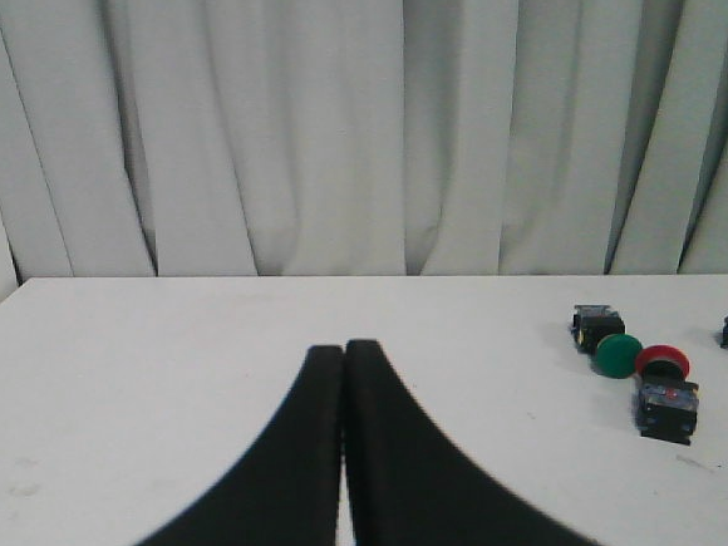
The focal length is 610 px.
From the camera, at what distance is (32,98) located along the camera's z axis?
59.8 cm

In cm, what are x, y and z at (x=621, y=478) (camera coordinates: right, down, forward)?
(16.7, 13.3, 41.3)

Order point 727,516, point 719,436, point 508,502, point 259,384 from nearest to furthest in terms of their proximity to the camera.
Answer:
point 508,502 → point 727,516 → point 719,436 → point 259,384

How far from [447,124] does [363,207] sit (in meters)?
0.123

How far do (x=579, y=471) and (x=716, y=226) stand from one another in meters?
0.380

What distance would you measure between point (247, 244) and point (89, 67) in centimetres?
23.4

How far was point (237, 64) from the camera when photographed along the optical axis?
1.935 feet

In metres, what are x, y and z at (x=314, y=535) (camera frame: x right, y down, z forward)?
(-0.005, 0.027, 0.064)

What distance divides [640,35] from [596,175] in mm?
136

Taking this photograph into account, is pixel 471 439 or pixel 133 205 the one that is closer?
pixel 471 439

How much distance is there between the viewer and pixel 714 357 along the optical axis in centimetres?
54.5

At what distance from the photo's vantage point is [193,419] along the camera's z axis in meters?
0.473

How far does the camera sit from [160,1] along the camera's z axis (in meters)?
0.554

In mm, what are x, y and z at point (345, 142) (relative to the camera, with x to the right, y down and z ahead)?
(-18, -133, 618)

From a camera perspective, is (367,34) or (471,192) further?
(471,192)

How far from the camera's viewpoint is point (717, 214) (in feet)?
2.140

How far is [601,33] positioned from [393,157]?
0.731 ft

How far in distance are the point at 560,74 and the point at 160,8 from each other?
14.94 inches

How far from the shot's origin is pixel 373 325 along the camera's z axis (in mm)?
597

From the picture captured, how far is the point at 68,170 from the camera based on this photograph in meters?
0.631

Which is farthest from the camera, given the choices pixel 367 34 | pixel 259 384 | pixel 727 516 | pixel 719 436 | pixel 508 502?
pixel 367 34

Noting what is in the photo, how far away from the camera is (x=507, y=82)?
1.912 feet

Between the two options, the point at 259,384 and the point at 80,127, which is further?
the point at 80,127
